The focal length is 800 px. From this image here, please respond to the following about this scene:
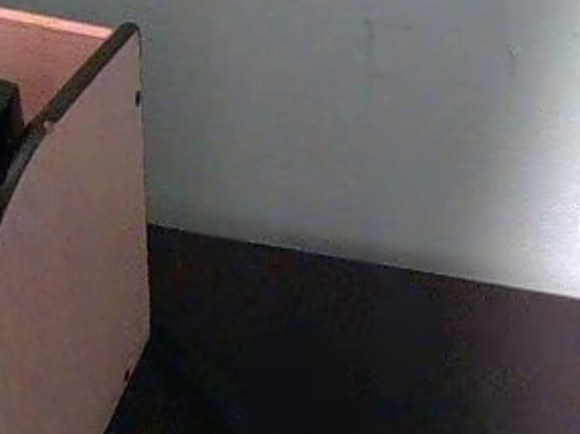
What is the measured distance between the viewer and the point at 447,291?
38.0 centimetres

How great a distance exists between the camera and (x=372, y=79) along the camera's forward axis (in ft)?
1.184

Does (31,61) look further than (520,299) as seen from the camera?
No

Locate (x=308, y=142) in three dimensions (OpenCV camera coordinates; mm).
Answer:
(9, -35, 385)

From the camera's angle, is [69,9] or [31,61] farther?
[69,9]

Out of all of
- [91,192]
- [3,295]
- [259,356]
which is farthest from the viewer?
[259,356]

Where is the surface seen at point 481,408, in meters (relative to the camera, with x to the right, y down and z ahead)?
(0.081, 0.081, 0.323)

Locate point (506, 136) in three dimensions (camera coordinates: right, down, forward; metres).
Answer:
(0.101, -0.037, 0.367)

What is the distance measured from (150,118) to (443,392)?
0.187 m

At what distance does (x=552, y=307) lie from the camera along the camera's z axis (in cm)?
38.0

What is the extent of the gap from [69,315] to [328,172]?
0.581ft

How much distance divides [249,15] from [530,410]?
0.681 feet

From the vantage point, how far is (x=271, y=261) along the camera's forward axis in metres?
0.386

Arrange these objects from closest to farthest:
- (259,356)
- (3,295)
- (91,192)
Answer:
(3,295)
(91,192)
(259,356)

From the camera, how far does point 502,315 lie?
370 mm

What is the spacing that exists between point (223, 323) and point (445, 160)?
13.0 centimetres

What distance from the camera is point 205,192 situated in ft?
1.345

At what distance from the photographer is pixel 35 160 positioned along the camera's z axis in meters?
0.204

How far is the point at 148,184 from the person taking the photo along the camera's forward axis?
0.413m

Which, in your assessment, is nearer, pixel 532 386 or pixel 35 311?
pixel 35 311

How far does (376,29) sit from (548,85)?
80 mm

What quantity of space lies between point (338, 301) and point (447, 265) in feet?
0.254

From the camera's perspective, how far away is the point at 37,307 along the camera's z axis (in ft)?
0.725
